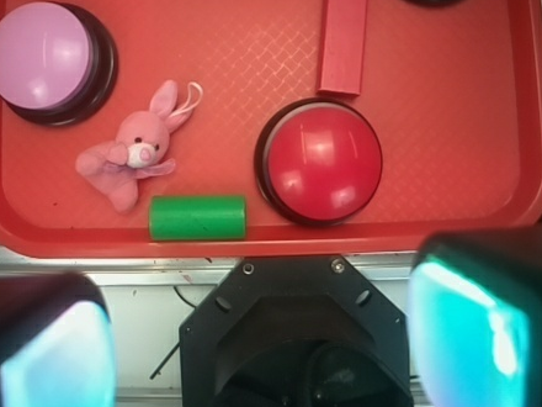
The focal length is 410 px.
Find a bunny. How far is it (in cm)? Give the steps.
Location: (113, 165)
Opposite edges: (97, 189), (203, 93)
Size in pixels = √((203 − 97)² + (189 − 93)²) = 143 px
Real size ≈ 9.5 cm
Depth = focal length × real size / size in pixels = 410 × 9.5 / 143 = 27.2 cm
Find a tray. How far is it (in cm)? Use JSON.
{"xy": [456, 100], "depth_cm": 28.9}
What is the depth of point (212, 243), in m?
0.265
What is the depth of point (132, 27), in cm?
28.7
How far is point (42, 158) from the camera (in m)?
0.280
